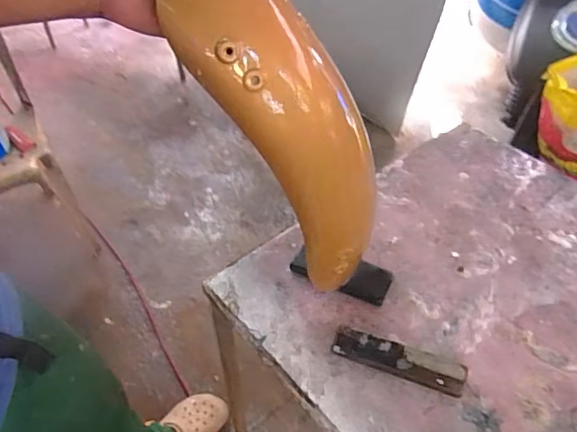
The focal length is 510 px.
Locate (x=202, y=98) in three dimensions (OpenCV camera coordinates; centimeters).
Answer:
(-36.0, -49.3, 212.5)

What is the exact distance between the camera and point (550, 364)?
0.617m

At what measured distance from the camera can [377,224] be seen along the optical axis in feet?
2.556

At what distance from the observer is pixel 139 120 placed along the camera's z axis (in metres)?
2.131

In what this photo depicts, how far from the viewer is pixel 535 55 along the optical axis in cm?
156.7

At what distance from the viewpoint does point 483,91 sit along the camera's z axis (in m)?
2.234

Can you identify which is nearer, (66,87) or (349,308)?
(349,308)

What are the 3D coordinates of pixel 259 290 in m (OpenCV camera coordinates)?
(-0.041, 0.103, 0.706)

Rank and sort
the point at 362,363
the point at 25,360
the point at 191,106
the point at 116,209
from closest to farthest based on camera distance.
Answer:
1. the point at 25,360
2. the point at 362,363
3. the point at 116,209
4. the point at 191,106

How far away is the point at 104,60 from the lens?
2.411 meters

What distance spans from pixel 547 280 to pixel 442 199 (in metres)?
0.193

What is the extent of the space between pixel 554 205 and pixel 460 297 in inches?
10.19

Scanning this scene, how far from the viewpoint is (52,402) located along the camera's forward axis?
62.5cm

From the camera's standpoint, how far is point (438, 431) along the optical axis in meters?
0.565

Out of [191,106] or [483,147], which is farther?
[191,106]

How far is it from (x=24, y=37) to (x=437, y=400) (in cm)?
259.1

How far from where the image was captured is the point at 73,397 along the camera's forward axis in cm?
67.8

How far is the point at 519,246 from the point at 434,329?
8.05 inches

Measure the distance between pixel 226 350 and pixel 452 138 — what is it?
1.825 ft

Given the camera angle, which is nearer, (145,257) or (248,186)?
(145,257)

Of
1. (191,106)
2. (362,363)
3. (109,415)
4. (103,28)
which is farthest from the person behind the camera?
(103,28)

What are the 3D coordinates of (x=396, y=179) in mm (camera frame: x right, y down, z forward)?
(180, -61, 849)

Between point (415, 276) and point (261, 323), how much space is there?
227mm
